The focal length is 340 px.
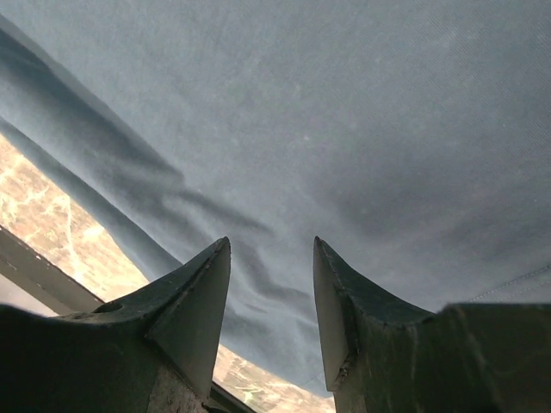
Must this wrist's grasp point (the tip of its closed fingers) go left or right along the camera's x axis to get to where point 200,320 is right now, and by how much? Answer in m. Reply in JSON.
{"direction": "left", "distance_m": 0.018}

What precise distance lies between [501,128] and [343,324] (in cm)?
10.4

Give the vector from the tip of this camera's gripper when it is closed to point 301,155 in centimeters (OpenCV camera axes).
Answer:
(1.5, -4.3, 1.9)

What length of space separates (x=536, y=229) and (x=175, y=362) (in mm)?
152

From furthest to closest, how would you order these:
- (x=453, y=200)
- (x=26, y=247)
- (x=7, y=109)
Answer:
1. (x=26, y=247)
2. (x=7, y=109)
3. (x=453, y=200)

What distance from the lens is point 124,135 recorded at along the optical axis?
0.209m

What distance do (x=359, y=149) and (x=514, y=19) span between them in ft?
0.231

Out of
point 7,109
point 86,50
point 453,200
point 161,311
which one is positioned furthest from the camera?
point 7,109

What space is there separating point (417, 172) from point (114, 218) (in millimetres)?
228

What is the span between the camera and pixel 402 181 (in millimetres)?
156

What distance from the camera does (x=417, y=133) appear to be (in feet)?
0.461

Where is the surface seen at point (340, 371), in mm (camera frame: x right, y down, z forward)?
(14, 39, 79)

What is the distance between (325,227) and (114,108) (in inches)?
5.63

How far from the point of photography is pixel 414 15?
0.118 meters

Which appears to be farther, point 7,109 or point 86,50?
point 7,109

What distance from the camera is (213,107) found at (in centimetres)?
17.2

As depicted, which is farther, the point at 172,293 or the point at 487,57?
the point at 487,57

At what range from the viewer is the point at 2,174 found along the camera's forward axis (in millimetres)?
300

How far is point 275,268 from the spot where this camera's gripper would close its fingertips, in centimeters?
8.1

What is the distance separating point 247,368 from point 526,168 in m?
0.297

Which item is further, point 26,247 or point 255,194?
point 26,247

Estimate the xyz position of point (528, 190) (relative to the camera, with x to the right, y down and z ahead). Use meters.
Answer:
(0.100, -0.006, 0.136)

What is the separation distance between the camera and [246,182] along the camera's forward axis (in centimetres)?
19.3

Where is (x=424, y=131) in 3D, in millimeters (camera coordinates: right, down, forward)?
(59, -30, 139)

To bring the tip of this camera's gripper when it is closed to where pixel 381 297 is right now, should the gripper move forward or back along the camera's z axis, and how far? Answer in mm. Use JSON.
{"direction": "back", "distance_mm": 66}

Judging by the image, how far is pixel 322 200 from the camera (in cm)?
17.9

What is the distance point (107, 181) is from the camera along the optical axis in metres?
0.243
